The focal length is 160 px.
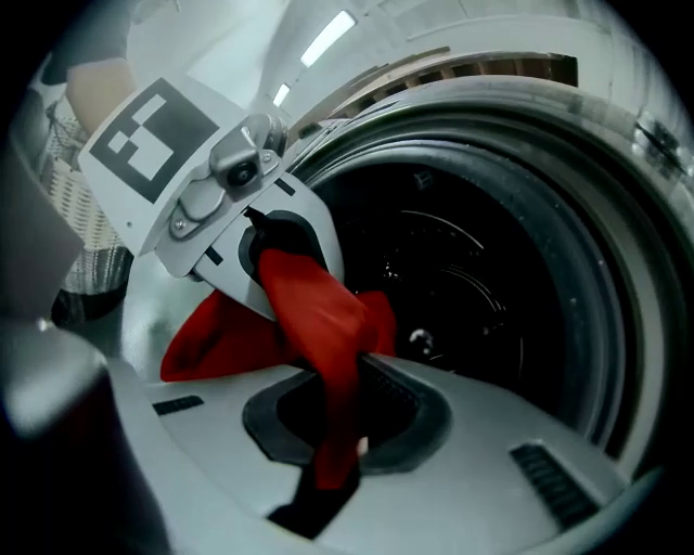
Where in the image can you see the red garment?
(321, 314)

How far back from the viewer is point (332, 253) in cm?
13.1

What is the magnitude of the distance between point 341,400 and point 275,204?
0.14 meters

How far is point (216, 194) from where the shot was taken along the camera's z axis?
0.09m

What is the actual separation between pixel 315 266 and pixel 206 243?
8.6cm

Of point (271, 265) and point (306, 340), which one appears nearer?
point (306, 340)

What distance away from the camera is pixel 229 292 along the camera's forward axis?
0.340ft

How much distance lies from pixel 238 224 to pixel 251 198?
0.071 feet

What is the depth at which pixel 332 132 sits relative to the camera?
57.2 centimetres

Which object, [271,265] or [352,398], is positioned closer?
[352,398]

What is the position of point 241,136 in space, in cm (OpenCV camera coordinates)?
(-7.9, -9.6, 8.1)

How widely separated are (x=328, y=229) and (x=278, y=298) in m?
0.07

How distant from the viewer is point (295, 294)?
0.11 meters

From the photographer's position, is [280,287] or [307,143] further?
[307,143]

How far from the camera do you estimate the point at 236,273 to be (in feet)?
0.34

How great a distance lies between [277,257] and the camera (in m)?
0.12

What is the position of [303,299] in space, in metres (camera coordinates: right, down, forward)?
(-0.034, 0.019, 0.107)

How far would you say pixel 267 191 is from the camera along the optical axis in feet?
0.36
